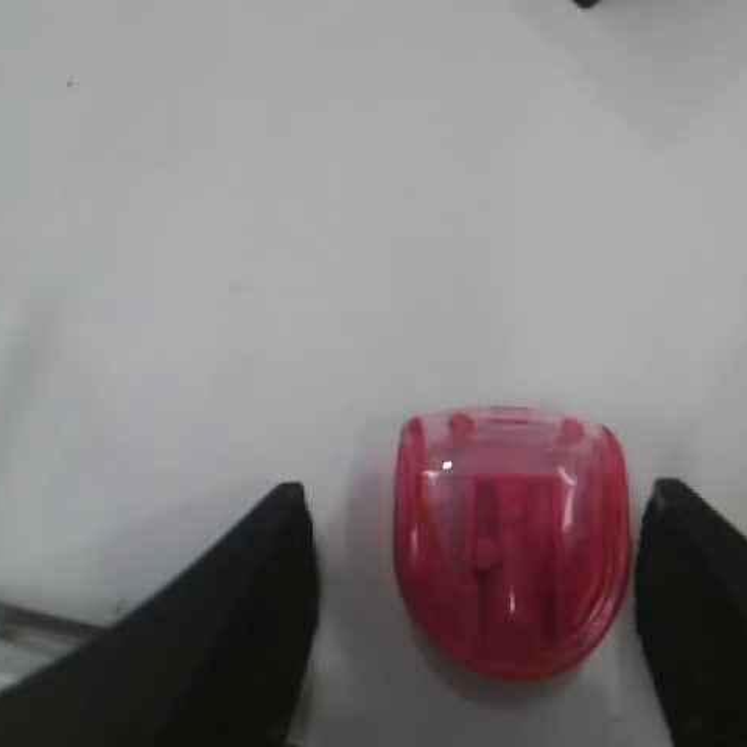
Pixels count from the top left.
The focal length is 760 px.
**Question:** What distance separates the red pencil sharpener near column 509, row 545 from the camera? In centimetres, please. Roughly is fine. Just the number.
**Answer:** 12

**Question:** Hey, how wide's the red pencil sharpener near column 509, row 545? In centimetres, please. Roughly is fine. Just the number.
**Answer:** 4

